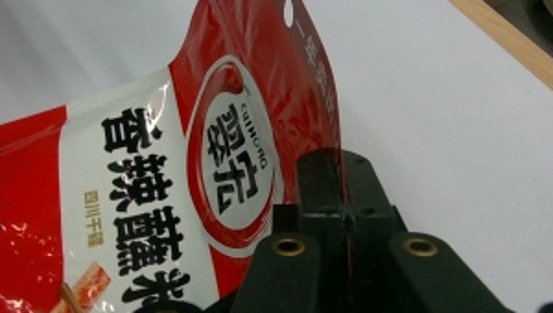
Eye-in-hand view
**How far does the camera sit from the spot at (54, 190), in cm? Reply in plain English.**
The spot at (54, 190) is at a depth of 19.8 centimetres.

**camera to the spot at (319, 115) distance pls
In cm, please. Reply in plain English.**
From the viewpoint of this photo, the spot at (319, 115) is 10.4 centimetres away.

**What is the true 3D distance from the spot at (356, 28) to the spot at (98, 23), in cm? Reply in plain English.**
Between the spot at (356, 28) and the spot at (98, 23), the distance is 20.4 centimetres.

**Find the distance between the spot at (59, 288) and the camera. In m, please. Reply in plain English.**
The range from the camera to the spot at (59, 288) is 0.177 metres.

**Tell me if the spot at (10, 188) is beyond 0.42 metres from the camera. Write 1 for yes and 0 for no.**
0

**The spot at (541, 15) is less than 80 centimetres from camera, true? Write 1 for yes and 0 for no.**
0

